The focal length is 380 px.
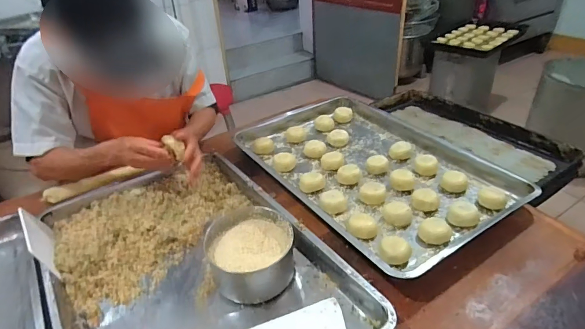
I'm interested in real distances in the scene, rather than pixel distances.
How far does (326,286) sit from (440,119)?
883mm

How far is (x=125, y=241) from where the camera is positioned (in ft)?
2.301

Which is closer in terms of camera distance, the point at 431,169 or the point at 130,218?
the point at 130,218

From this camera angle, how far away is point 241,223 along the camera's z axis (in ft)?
2.155

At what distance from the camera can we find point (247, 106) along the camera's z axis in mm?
2726

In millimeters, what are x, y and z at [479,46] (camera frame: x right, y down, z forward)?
(962, -610, 1968)

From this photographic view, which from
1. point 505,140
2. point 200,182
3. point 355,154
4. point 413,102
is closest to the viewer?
point 200,182

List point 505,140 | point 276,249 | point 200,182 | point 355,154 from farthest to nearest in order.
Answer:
point 505,140, point 355,154, point 200,182, point 276,249

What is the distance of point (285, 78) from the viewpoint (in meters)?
2.764

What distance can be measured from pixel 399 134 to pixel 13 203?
3.115 feet

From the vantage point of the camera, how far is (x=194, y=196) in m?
0.801

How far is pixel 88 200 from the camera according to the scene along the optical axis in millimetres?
796

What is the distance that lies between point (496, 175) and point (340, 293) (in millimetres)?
452

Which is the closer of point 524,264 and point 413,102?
point 524,264

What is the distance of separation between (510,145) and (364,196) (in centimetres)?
61.3

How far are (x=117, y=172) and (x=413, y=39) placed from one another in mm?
2162

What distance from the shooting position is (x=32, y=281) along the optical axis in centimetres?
59.8

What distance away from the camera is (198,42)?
98.26 inches

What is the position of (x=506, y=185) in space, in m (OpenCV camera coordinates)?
(0.431, 0.043, 0.769)

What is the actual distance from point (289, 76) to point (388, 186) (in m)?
2.068

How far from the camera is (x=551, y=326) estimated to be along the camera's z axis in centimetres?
54.3

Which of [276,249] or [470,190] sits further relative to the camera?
[470,190]

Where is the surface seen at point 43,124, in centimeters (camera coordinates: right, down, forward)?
(-52.8, -8.4, 80.9)
